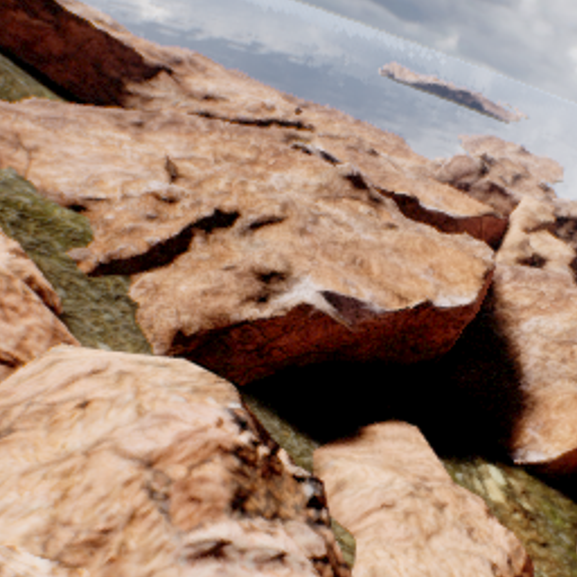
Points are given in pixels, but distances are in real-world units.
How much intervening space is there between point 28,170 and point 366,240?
23.2 m

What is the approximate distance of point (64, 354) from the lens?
101 ft

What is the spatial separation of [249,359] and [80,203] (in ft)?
51.7

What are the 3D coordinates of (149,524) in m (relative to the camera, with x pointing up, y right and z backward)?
(-7.43, -4.15, -22.80)

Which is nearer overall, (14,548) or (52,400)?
(14,548)

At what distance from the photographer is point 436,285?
51.7 meters

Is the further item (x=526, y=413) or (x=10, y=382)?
(x=526, y=413)

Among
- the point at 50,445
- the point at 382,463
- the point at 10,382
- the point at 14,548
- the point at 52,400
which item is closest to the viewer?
the point at 14,548

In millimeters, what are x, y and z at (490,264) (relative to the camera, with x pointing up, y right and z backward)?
(1747, 16431, -56512)

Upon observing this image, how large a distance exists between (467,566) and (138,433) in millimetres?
15359

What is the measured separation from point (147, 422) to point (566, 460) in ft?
116

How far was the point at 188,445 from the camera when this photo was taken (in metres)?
24.5

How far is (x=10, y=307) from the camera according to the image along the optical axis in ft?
105

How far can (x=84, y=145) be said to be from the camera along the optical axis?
182 ft

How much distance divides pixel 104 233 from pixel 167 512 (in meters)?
25.6

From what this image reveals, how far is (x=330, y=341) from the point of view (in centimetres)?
4345

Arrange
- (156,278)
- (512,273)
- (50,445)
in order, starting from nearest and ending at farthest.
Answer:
(50,445) < (156,278) < (512,273)

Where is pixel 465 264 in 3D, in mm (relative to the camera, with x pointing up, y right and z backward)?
(1673, 13981, -54939)

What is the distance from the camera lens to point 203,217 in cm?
4921

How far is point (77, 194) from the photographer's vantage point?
159 ft

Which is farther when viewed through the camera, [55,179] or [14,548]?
[55,179]

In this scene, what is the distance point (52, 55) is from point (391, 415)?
50427 millimetres

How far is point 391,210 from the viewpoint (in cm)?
6922
